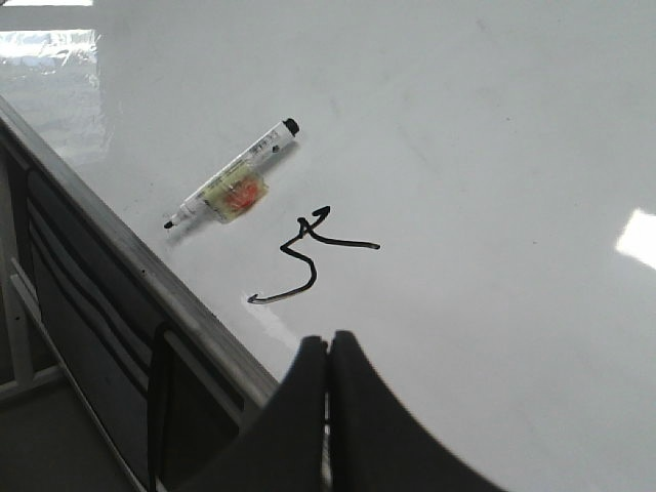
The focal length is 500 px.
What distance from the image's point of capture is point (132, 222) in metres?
0.442

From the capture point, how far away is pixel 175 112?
1.590 feet

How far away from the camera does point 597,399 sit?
0.833 feet

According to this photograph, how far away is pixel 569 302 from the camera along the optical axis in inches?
10.94

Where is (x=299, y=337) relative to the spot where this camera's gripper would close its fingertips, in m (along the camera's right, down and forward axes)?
(-0.022, 0.036, 0.216)

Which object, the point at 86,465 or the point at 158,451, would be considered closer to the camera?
the point at 158,451

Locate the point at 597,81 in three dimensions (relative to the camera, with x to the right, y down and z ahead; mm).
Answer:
(171, -99, 327)

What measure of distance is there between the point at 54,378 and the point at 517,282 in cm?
126.2

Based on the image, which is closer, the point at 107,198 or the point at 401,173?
the point at 401,173

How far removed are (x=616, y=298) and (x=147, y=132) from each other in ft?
1.370

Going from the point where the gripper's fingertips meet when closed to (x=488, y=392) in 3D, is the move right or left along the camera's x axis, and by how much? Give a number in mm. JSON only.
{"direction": "right", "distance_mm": 84}

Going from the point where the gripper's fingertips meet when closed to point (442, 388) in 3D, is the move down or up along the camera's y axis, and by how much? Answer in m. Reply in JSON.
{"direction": "down", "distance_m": 0.055}

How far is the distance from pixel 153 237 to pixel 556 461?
333 millimetres

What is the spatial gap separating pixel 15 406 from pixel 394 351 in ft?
4.186

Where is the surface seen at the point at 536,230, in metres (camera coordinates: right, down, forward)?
(0.122, -0.003, 0.302)

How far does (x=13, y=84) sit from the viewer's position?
2.076ft

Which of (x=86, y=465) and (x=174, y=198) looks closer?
(x=174, y=198)

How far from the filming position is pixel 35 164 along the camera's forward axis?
56.0 centimetres

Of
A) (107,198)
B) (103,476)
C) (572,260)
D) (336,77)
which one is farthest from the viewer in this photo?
(103,476)

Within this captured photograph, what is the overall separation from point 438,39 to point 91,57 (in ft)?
1.360

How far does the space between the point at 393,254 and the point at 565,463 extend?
15.0 centimetres

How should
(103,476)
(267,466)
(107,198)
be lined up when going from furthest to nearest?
(103,476) → (107,198) → (267,466)

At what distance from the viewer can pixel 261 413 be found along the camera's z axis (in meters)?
0.080

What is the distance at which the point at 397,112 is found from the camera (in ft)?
1.250

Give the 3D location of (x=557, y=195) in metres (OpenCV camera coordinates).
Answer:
(0.136, -0.024, 0.306)

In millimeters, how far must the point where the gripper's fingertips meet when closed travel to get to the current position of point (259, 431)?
44

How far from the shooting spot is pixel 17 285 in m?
0.985
